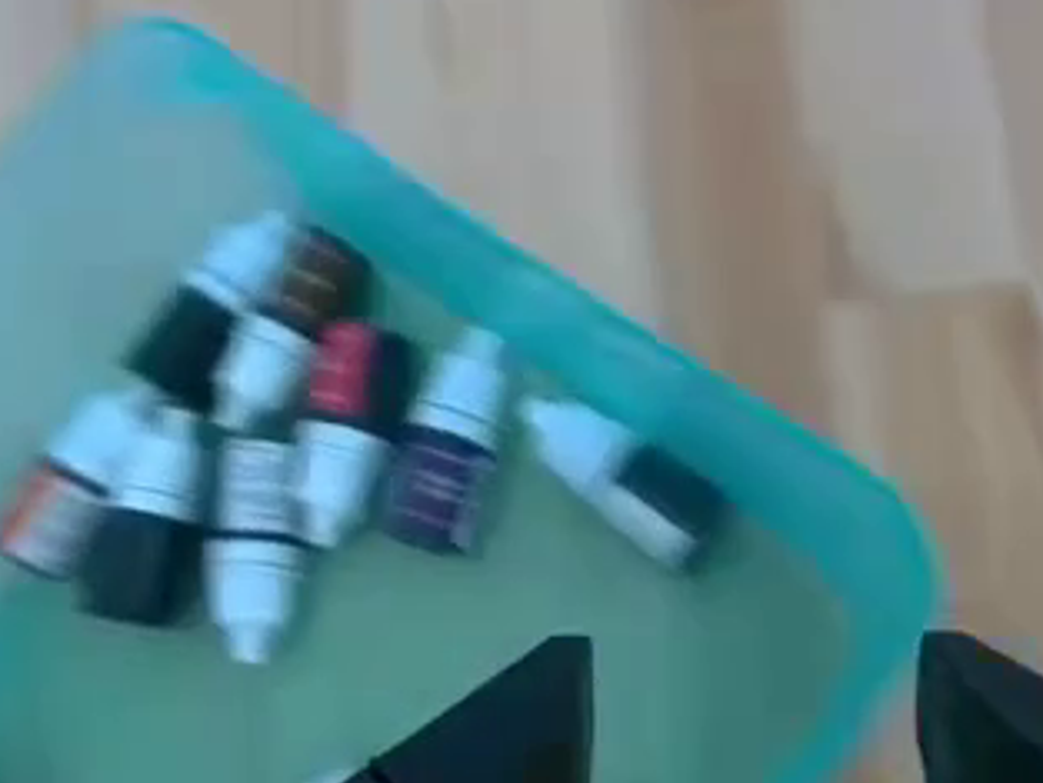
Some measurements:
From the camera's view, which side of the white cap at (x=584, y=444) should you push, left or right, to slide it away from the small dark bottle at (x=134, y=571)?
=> left
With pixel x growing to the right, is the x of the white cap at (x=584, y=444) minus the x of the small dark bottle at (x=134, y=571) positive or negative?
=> positive
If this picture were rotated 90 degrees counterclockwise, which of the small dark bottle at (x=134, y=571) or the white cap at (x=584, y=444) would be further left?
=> the white cap
